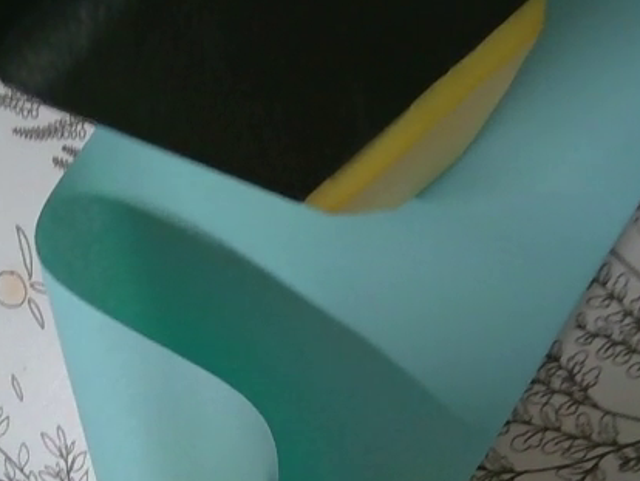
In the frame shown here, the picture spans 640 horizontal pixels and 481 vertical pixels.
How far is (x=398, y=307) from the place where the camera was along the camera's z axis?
0.109 metres

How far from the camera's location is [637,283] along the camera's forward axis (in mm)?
105

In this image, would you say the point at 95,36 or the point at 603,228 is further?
the point at 603,228

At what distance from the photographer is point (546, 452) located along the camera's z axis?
0.344 ft

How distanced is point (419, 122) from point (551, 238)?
4.4cm

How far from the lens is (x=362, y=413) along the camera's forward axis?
0.360 feet

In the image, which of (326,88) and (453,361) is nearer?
(326,88)

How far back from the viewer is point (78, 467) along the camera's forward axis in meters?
0.120

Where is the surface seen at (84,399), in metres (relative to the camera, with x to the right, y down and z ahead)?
(-0.048, 0.032, 0.116)

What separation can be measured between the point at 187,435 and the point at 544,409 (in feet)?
0.202

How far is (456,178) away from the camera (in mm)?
108

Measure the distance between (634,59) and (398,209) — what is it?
45 millimetres

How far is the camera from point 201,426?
0.315 feet

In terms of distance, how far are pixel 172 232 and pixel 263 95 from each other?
61 mm

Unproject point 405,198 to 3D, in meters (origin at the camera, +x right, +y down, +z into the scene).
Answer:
(0.014, -0.007, 0.101)

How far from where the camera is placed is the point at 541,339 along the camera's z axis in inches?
4.14

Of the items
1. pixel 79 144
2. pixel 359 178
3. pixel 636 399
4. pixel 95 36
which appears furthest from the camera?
pixel 79 144

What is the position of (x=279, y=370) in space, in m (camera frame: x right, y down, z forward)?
(-0.008, 0.025, 0.113)

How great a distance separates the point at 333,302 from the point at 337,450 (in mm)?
28

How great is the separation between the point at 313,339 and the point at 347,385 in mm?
11

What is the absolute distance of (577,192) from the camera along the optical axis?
0.105m

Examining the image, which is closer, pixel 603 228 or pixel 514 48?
pixel 514 48

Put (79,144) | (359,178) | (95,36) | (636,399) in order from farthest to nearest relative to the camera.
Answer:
1. (79,144)
2. (636,399)
3. (359,178)
4. (95,36)
